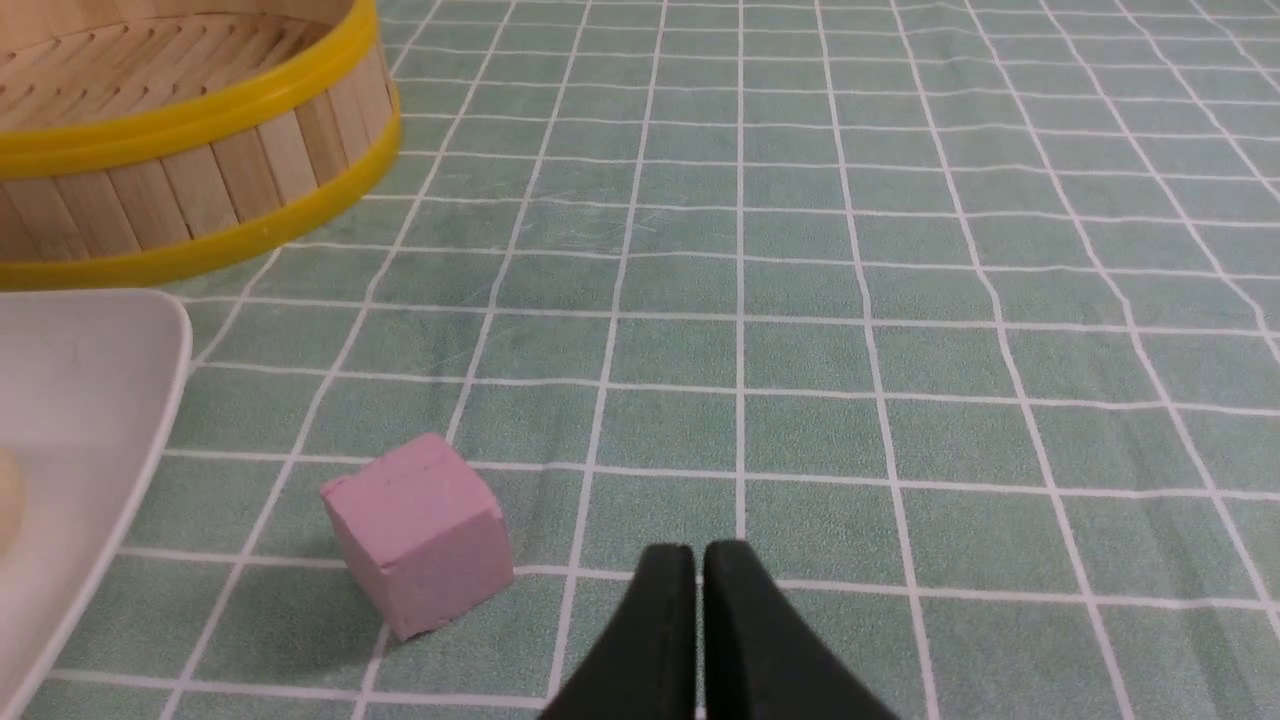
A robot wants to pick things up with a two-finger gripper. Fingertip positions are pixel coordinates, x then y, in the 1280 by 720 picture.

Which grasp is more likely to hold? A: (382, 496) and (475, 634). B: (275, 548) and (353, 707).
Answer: A

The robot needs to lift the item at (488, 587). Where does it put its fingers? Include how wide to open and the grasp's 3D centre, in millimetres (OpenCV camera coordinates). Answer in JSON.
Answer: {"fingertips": [[331, 616], [513, 508]], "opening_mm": 59, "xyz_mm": [-67, 53, 262]}

